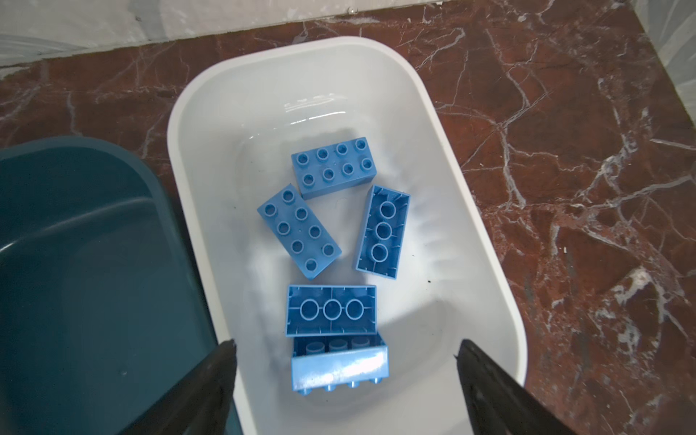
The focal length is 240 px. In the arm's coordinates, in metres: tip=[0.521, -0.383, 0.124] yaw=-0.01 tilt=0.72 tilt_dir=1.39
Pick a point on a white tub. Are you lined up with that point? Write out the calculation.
White tub: at (425, 112)
Spot straight below the gripper: (328, 324)
Error right in the image ≈ 0.061 m
Error up in the image ≈ 0.130 m
Image right, in the arm's axes = (cos(yaw), sin(yaw)) = (cos(-0.01), sin(-0.01)) = (1.000, -0.010)
Image up, in the arm's axes = (-sin(yaw), cos(yaw)) = (0.010, 1.000)
Move = error right × image right + error up × image up = 0.061 × (1.000, -0.010) + 0.130 × (0.010, 1.000) = (0.062, 0.129) m
Goal = tip + move = (0.521, -0.383) + (0.062, 0.129) = (0.583, -0.254) m
Distance to move = √(0.062² + 0.129²) = 0.143 m
Lined up (within 0.02 m)? 0.143 ≥ 0.02, so no
